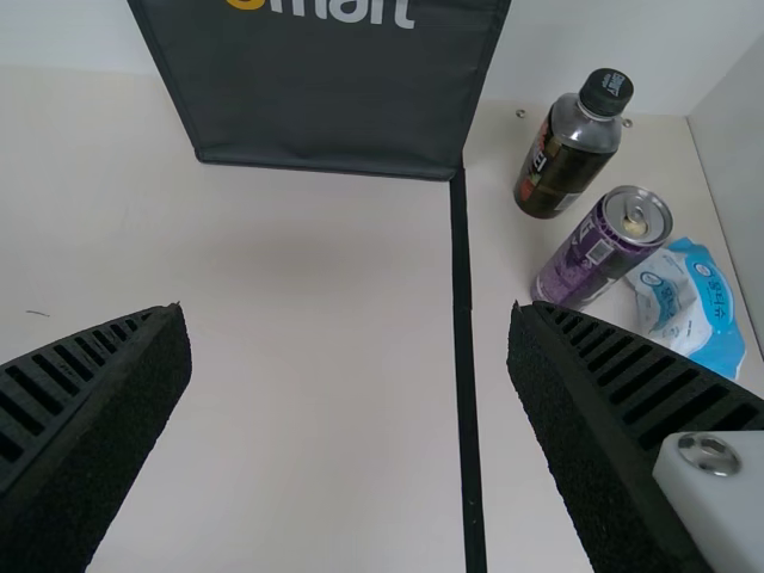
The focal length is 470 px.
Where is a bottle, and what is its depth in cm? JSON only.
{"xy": [574, 155], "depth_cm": 43.4}
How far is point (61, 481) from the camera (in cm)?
6.6
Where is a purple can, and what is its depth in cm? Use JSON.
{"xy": [592, 257], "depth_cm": 37.6}
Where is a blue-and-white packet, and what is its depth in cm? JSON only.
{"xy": [687, 305], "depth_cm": 42.6}
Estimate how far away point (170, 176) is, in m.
0.517
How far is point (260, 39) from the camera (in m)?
0.390
